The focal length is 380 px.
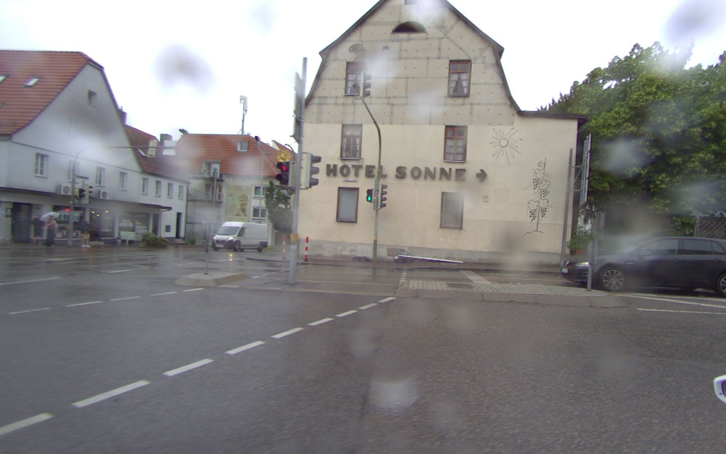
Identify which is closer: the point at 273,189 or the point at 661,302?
the point at 661,302

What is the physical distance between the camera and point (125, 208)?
1169 inches

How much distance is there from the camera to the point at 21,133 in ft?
69.6

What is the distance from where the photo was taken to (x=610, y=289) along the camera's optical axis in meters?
8.55

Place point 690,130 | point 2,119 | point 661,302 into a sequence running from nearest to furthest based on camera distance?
point 661,302 → point 690,130 → point 2,119

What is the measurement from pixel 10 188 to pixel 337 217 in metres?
17.7

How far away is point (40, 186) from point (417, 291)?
83.2 feet

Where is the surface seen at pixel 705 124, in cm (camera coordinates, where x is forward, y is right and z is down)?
(1618, 1480, -427)

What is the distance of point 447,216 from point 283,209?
33634mm

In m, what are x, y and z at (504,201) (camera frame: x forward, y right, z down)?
(17.32, 6.51, -1.11)

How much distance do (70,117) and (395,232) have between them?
2255 centimetres

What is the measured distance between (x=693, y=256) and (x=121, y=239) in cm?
3347

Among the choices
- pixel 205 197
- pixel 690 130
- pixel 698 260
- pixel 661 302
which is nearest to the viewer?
pixel 661 302

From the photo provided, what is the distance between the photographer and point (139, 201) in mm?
31457

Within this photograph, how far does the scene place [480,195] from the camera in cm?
1749

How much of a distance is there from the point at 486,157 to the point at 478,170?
0.67 m

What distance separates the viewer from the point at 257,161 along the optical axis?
162 feet

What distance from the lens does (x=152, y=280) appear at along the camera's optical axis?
347 inches

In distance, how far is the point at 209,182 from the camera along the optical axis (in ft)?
169

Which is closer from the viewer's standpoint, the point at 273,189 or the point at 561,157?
the point at 561,157

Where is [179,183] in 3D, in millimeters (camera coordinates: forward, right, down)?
(37441, -18079, -4127)

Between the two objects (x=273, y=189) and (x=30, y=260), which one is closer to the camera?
(x=30, y=260)

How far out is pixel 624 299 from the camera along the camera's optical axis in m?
7.49
